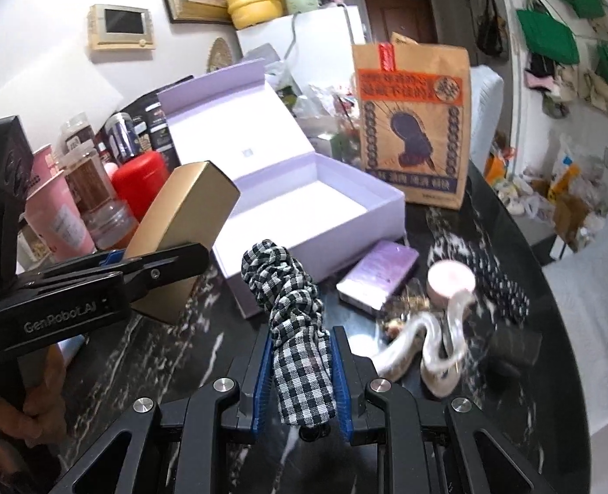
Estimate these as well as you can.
[INFO] camera-to-dark block located at [516, 344] distance: 6.4 in
[INFO] range to the brown paper bag located at [413, 124]: 12.3 in
[INFO] range to the lilac box located at [307, 207]: 16.6 in
[INFO] the dotted dark scrunchie located at [507, 295] vs the gold box located at [185, 221] nearer: The gold box
[INFO] Euclidean the lilac box located at [307, 207]–the gold box located at [185, 221]: 11.4 in
[INFO] Euclidean the small purple box located at [377, 276]–the black-and-white checked scrunchie located at [294, 313]: 6.8 in
[INFO] the small purple box located at [377, 276] z-depth: 10.4 in
